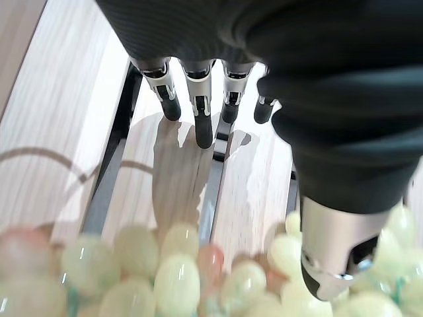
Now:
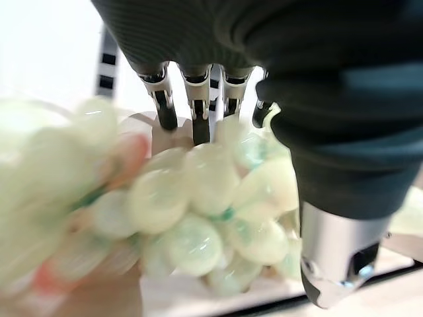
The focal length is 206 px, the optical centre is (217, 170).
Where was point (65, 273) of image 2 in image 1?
out of view
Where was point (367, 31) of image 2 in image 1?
on the gripper
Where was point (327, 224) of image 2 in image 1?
on the gripper
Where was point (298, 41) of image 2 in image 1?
on the gripper
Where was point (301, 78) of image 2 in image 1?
on the gripper
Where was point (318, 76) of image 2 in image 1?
on the gripper
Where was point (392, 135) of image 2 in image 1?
on the gripper
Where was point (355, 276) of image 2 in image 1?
on the gripper
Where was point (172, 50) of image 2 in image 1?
on the gripper
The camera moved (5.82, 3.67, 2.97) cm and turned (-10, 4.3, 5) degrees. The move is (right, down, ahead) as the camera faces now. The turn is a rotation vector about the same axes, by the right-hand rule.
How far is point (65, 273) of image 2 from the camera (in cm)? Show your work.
Match in image 1: out of view, so can't triangulate
Estimated depth: about 9.3 cm
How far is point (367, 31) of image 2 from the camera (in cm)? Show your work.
Match in image 1: it moves with the camera, so can't triangulate
Estimated depth: about 3.6 cm
